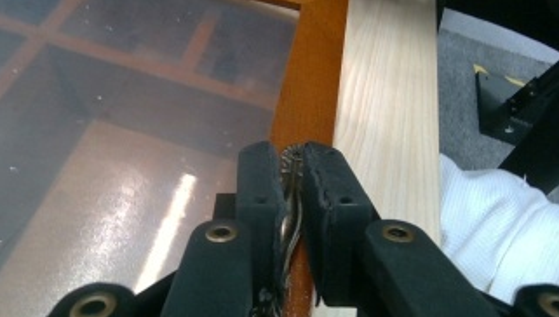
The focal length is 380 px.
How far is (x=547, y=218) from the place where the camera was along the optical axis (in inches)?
11.42

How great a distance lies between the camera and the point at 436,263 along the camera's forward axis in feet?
0.218

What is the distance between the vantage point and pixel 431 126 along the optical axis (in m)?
0.271

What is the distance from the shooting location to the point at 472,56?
61.93 inches

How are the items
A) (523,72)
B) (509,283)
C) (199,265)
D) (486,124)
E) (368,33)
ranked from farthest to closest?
(523,72) > (486,124) > (368,33) > (509,283) > (199,265)

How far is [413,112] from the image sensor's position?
10.75 inches

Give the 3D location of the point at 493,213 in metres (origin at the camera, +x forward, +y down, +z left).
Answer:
(0.276, 0.038, -0.149)

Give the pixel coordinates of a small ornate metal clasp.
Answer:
(288, 201)

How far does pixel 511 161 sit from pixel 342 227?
456mm

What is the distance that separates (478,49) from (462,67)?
17.0 cm

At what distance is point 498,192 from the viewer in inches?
11.25

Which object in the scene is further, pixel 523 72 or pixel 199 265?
pixel 523 72

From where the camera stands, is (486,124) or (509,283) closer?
(509,283)

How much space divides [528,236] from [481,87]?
4.382 ft

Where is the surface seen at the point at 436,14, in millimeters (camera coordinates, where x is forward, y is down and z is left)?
(350, -131, -141)

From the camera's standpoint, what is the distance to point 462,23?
1.628 meters

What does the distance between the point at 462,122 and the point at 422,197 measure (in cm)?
123.4

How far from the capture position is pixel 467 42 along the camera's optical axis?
1615 mm
